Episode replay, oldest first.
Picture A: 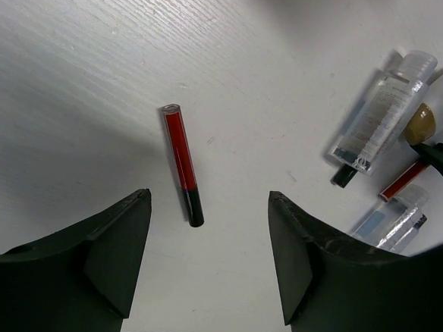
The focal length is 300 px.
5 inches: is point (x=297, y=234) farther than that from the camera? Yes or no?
no
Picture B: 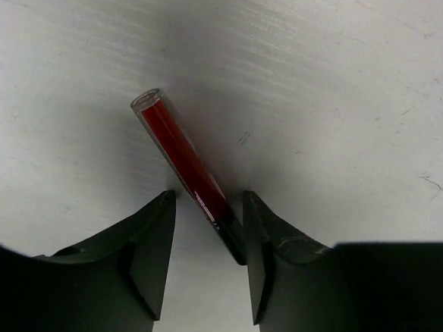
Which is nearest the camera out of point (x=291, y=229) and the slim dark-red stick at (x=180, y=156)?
point (x=291, y=229)
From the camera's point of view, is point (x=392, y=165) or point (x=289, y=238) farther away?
point (x=392, y=165)
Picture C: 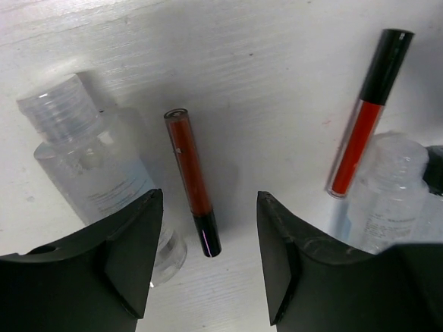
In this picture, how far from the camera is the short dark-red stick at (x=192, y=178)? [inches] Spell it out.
seven inches
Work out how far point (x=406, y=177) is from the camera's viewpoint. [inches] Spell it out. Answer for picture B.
six inches
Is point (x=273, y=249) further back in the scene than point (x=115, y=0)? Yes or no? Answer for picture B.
no
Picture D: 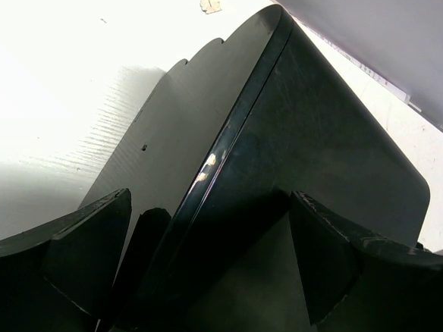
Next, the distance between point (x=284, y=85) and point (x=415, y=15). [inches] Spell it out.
fourteen inches
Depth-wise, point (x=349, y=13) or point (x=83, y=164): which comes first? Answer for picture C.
point (x=83, y=164)
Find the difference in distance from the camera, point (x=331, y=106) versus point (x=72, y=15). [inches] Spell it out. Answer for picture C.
two inches
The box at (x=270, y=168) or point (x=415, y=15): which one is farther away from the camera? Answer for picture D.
point (x=415, y=15)
